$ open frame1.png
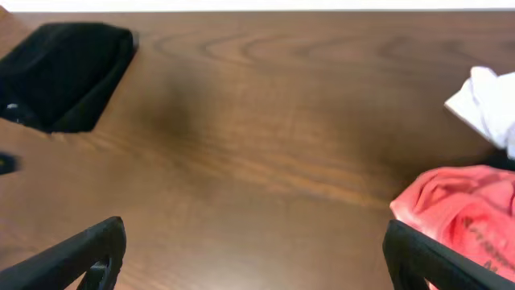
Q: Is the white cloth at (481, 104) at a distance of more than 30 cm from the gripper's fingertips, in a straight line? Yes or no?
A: Yes
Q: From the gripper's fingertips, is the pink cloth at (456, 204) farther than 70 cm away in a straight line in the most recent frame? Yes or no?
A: No
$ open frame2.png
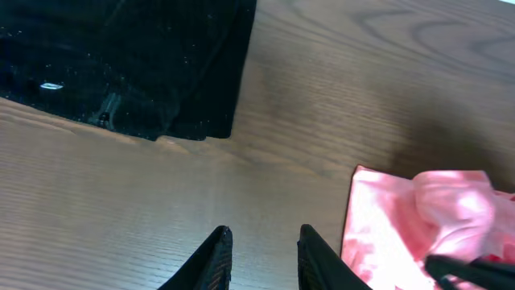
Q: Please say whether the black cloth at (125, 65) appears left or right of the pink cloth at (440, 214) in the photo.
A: Left
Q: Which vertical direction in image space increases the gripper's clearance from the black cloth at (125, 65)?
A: Down
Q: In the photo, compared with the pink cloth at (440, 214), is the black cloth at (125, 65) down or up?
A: Up
